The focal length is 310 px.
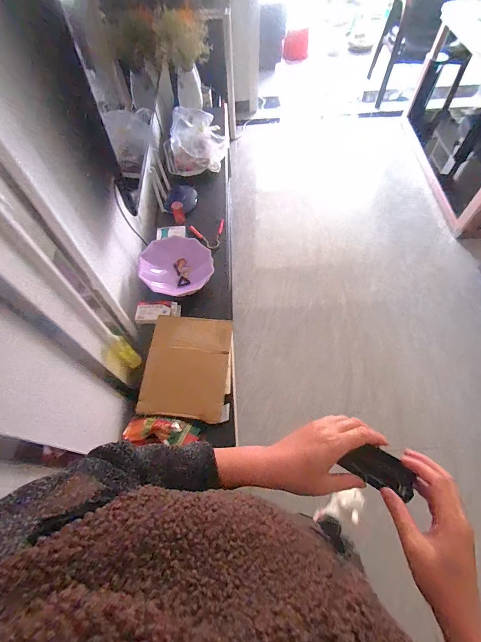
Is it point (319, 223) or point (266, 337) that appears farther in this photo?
point (319, 223)

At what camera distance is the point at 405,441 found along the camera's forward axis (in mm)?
1484

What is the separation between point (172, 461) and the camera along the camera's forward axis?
379 mm

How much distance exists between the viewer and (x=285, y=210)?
206.2 cm

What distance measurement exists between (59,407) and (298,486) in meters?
0.71

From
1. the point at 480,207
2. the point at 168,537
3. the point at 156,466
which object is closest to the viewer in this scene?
the point at 168,537

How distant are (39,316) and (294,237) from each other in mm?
1661

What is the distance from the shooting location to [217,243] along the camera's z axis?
1.34 meters

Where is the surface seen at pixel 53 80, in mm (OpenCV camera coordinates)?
(-448, -577, 720)

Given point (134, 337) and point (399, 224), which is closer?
point (134, 337)

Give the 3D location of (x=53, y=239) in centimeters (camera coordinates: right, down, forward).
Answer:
(-44.8, -19.6, 73.1)

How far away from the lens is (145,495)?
0.24 m

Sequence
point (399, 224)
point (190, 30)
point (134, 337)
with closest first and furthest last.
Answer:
point (134, 337) < point (190, 30) < point (399, 224)

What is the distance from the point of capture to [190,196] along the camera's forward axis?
1.53m

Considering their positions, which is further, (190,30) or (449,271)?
(449,271)

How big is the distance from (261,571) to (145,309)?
3.398ft

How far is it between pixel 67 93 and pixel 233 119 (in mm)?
1986

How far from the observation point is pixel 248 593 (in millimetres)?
206

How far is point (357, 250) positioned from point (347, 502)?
54.72 inches

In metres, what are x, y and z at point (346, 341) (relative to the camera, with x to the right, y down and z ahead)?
(0.576, 0.105, 1.669)

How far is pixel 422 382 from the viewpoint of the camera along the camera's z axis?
152.6 centimetres

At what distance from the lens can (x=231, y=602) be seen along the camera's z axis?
19.8 cm

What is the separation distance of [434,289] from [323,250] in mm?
694
